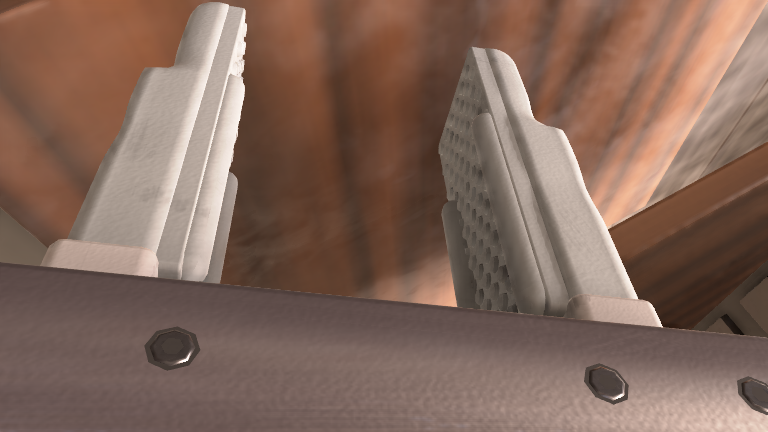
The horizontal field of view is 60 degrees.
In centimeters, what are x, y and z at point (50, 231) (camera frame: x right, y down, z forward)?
(-13.7, 0.6, 27.1)

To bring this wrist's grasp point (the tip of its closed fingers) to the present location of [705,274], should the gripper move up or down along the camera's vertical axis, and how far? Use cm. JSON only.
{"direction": "down", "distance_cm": 5.8}

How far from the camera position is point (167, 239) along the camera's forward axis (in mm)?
84

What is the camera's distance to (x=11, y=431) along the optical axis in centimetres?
5.2

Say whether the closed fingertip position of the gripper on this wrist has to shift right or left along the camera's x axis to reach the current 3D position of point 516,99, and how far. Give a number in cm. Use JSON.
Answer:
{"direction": "right", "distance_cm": 3.4}

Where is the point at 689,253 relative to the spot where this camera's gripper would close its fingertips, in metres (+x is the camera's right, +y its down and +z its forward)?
(0.125, 0.045, 0.103)

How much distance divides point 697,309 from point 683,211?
0.238 m

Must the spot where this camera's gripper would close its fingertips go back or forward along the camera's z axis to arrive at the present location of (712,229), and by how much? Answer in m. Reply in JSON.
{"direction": "forward", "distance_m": 0.088}

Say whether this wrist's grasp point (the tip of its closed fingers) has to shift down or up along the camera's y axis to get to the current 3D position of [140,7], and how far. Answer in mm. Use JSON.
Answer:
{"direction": "up", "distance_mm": 36}

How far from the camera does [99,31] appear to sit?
21.0 cm

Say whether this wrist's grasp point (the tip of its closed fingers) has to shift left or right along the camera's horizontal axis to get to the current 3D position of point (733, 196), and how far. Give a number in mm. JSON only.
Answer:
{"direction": "right", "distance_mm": 122}

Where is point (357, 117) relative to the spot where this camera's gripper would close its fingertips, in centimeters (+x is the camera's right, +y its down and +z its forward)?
(-0.5, -1.7, 16.4)

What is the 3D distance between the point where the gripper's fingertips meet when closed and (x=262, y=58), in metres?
0.115

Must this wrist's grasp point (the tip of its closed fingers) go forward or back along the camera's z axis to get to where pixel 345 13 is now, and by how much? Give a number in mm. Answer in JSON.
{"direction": "forward", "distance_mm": 107}

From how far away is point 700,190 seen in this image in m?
0.218

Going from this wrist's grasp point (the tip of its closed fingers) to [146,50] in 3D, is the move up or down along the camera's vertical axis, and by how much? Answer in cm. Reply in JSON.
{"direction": "up", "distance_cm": 2.6}

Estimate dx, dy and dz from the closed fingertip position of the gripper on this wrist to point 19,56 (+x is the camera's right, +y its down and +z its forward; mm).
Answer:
(-104, -19, 53)

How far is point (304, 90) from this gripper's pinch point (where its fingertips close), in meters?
0.135

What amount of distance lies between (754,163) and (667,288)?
8.8 centimetres

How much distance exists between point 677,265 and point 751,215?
0.033 metres
